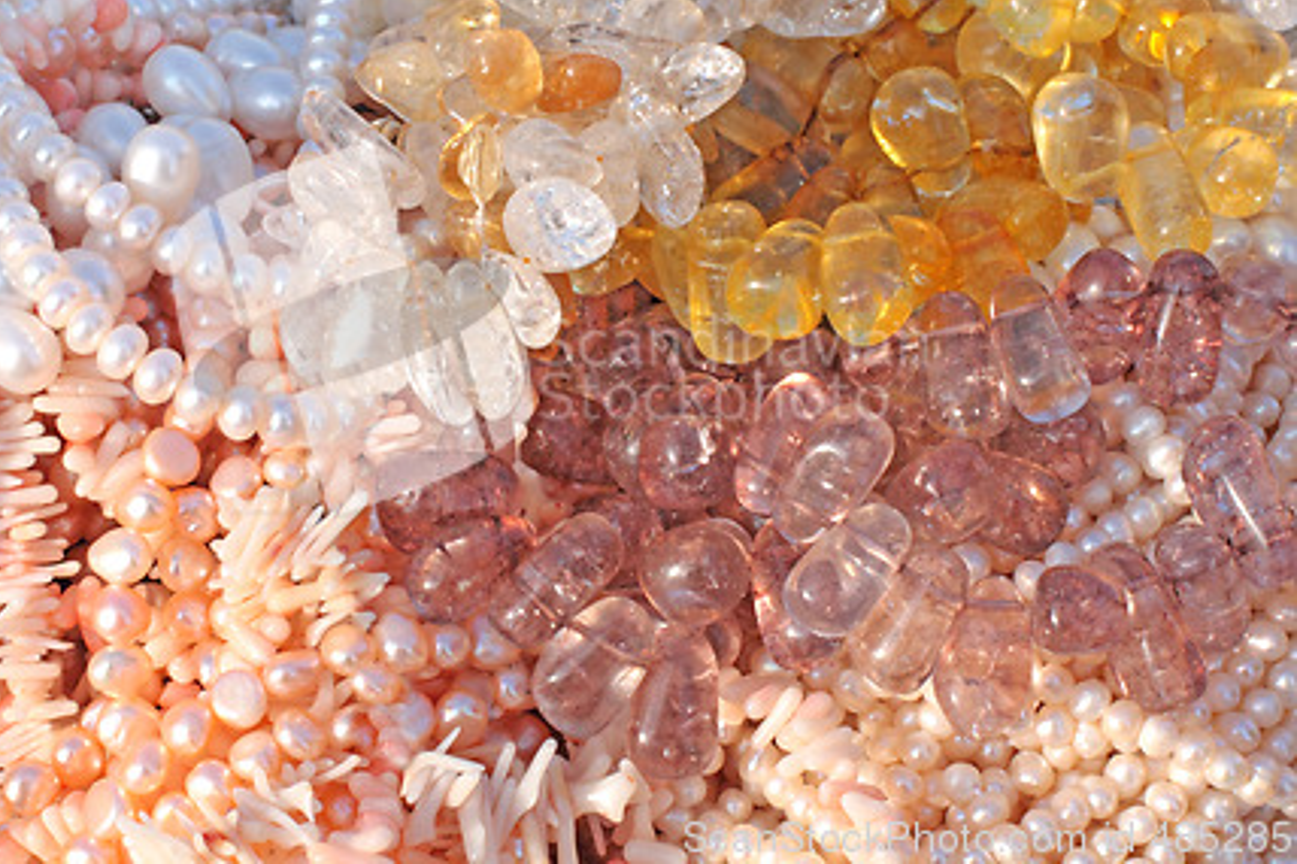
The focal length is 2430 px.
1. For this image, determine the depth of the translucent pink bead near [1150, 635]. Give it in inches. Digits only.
10.8
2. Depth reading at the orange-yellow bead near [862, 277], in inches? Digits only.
11.0
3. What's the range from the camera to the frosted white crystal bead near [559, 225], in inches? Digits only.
10.8
